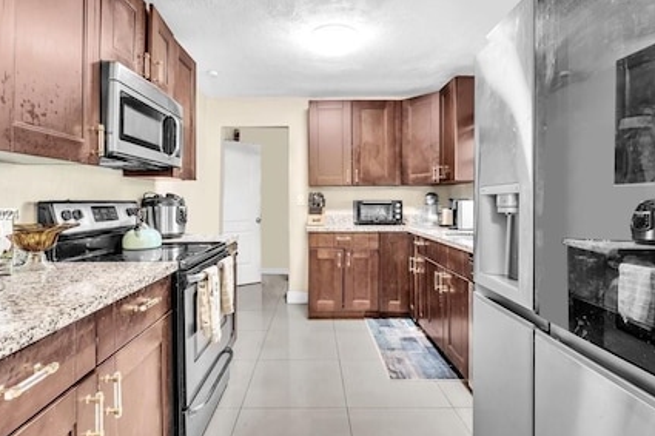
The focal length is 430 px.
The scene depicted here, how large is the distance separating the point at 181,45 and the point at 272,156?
3738mm

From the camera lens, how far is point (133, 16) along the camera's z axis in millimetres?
2064

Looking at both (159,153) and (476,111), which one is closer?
(476,111)

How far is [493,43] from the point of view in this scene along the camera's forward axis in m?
1.36

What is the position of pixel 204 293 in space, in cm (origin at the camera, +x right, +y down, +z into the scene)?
(-57, 34, 195)

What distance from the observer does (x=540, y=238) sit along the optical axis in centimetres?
110

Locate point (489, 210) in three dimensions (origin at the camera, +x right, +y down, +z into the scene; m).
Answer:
(0.55, -0.03, 1.49)

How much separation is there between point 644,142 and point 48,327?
1.22 meters

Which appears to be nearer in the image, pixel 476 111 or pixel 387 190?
pixel 476 111

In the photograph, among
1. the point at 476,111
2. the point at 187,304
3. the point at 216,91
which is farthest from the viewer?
the point at 216,91

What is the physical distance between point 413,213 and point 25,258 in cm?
388

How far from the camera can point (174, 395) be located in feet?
5.82

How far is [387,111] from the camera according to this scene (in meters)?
4.55

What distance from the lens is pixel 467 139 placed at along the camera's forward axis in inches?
154

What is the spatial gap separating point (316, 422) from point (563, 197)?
1.73m

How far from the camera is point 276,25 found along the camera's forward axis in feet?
9.22

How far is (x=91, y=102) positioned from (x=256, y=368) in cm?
197

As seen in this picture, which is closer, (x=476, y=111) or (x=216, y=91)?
(x=476, y=111)

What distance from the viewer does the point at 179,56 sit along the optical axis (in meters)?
2.79

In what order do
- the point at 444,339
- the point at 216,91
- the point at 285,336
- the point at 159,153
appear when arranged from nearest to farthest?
the point at 159,153 < the point at 444,339 < the point at 285,336 < the point at 216,91

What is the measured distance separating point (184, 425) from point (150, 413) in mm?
290

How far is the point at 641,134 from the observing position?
792 mm

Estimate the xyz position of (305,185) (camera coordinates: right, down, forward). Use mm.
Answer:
(-249, -368, 4809)
